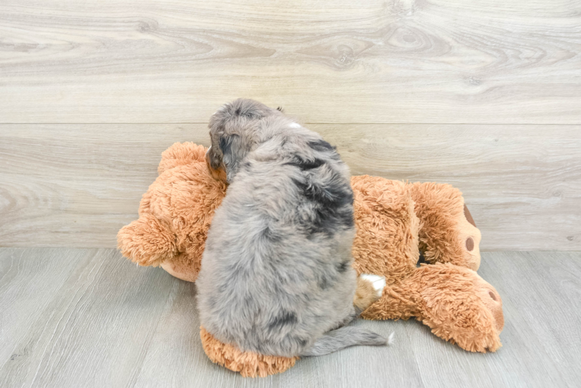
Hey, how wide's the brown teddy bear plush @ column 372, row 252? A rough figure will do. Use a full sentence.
To fit around the brown teddy bear plush @ column 372, row 252, the fingers should spread 0.24 metres.
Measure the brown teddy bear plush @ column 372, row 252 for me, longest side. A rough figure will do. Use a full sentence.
In the real world, the longest dimension of the brown teddy bear plush @ column 372, row 252 is about 0.45 metres.
